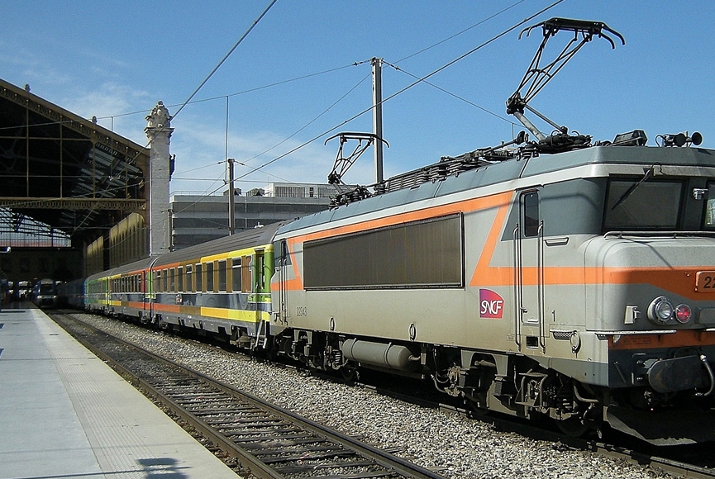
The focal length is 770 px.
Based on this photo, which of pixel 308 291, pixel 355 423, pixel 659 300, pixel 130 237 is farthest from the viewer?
pixel 130 237

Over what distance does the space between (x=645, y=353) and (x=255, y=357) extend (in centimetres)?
1470

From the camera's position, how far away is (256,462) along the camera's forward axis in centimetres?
849

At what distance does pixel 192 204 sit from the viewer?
209 ft

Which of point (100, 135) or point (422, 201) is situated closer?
point (422, 201)

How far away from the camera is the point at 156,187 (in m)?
46.9

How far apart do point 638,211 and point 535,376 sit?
7.17ft

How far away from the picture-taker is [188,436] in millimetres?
10099

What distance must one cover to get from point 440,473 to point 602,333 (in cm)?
225

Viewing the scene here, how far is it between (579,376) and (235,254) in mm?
14996

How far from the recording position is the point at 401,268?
11.9 m

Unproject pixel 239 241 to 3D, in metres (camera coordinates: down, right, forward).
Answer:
(0.06, -3.40, 22.25)

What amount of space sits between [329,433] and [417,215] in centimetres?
348

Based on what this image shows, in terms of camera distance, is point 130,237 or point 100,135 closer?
point 100,135

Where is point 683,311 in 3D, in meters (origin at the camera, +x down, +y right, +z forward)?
(0.73, 3.28, 7.75)

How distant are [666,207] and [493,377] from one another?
314cm

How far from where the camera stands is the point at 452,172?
1119cm

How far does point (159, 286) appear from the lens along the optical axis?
33.4 m

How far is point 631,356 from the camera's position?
25.1 feet

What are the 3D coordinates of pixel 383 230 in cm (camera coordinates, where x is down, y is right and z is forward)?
(-15, 42, 1256)

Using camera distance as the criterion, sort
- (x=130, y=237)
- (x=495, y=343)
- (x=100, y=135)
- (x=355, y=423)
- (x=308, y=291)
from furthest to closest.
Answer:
(x=130, y=237), (x=100, y=135), (x=308, y=291), (x=355, y=423), (x=495, y=343)

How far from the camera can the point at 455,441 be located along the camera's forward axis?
965 cm

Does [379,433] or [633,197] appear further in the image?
[379,433]
